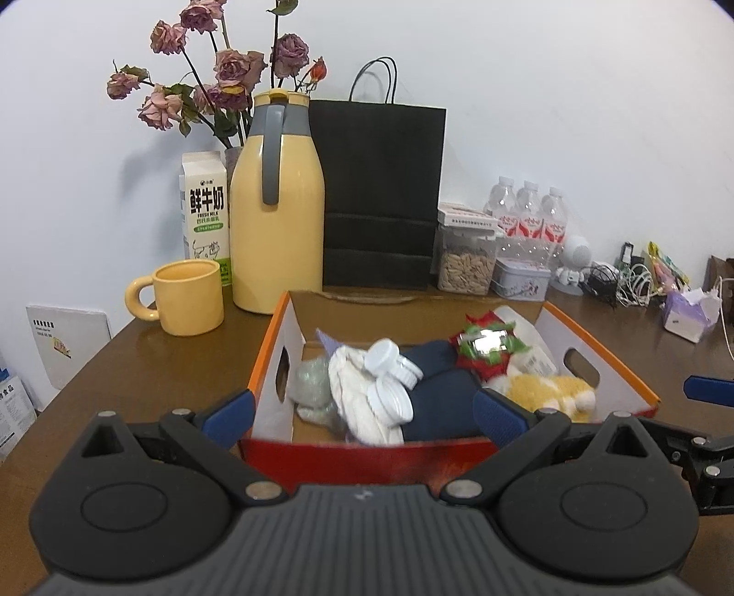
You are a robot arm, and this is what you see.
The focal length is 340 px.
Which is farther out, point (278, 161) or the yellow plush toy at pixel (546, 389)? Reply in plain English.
Point (278, 161) is farther.
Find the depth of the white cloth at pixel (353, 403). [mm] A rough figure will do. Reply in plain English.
Roughly 237 mm.
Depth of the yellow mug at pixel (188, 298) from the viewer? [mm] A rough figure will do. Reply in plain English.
The camera is 388 mm from the yellow mug at pixel (188, 298).
